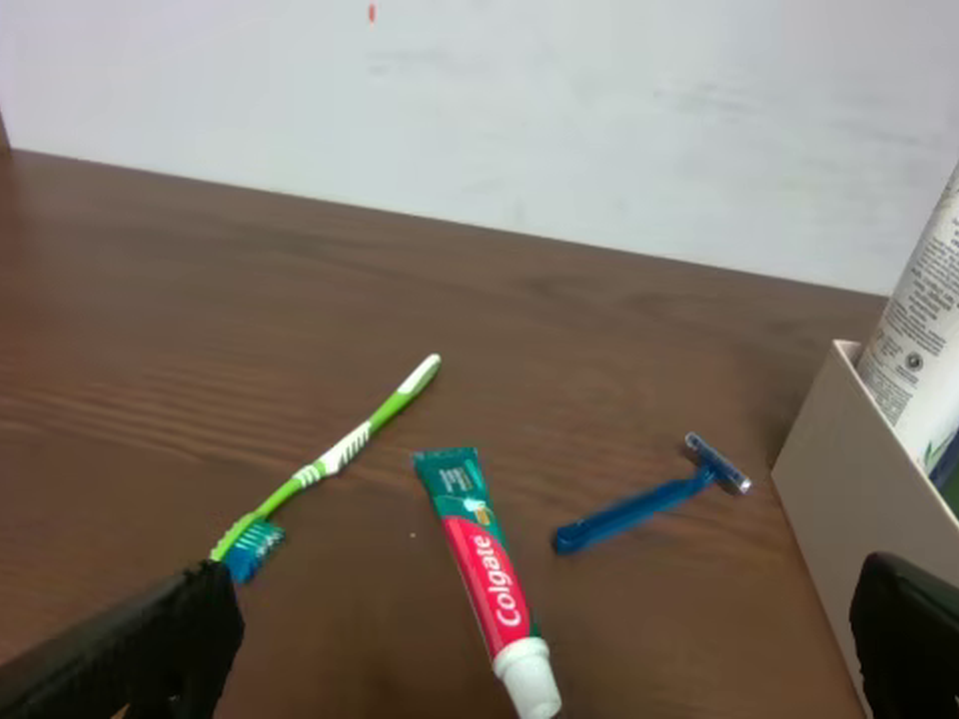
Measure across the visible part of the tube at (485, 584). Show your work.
Physical size ≈ 2.0 cm
Opposite edges: (467, 591), (514, 574)
Size in pixels = √((514 - 467)² + (591 - 574)²) = 50 px
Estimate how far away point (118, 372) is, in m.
0.368
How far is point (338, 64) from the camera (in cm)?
54.4
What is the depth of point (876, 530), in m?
0.258
